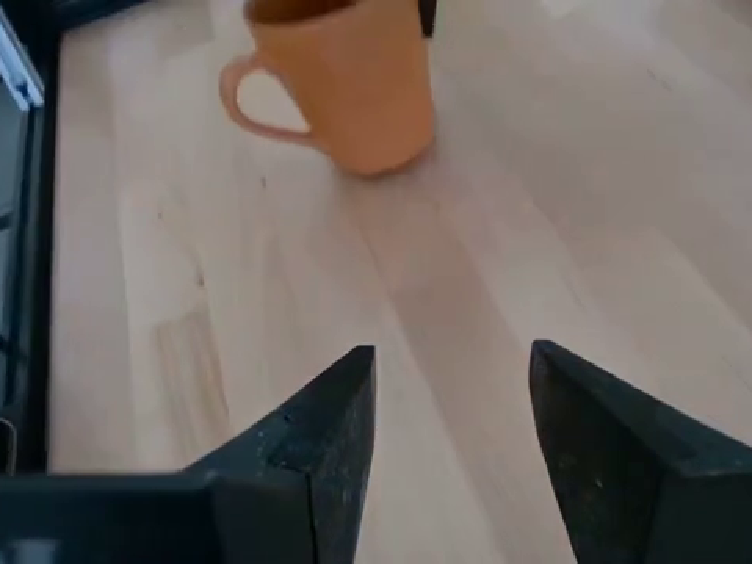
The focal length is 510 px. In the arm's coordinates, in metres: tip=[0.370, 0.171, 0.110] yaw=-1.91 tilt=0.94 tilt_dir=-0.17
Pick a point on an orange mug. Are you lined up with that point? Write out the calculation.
Orange mug: at (348, 82)
Spot straight below the gripper: (495, 483)
Offset right in the picture ≈ -0.050 m
Offset up in the picture ≈ 0.174 m
Picture right, in the arm's axes = (cos(yaw), sin(yaw)) = (cos(-1.91), sin(-1.91)) = (-0.333, -0.943)
Picture up, in the arm's axes = (-sin(yaw), cos(yaw)) = (0.943, -0.333)
Move = offset right * picture right + offset up * picture up = -0.050 * (-0.333, -0.943) + 0.174 * (0.943, -0.333) = (0.181, -0.011) m
Target = tip + move = (0.370, 0.171) + (0.181, -0.011) = (0.551, 0.160) m
Length of the move = sqrt(0.181^2 + (-0.011)^2) = 0.181 m
Lined up (within 0.02 m)? 0.181 >= 0.02, so no
